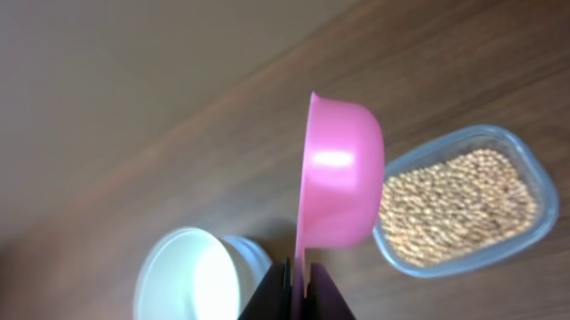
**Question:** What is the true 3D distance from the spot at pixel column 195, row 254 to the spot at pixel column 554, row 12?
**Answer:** 53.8 cm

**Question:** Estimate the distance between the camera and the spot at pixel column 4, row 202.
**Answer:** 76.3 cm

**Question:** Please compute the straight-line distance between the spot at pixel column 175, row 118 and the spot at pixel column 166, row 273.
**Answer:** 30.2 cm

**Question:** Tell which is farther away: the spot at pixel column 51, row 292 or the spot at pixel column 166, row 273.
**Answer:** The spot at pixel column 51, row 292

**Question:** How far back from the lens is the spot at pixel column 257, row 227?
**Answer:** 51.8 cm

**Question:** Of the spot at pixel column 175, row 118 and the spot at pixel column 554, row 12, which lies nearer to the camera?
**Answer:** The spot at pixel column 554, row 12

